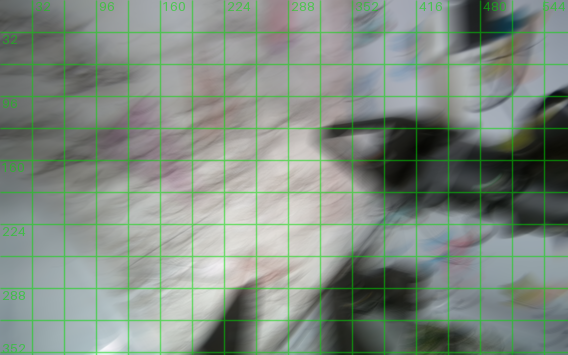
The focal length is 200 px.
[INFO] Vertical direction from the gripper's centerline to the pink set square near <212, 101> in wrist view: up
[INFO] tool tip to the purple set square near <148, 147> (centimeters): 21
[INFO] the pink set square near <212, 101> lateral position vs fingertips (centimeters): left: 10
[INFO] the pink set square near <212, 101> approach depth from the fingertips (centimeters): 23
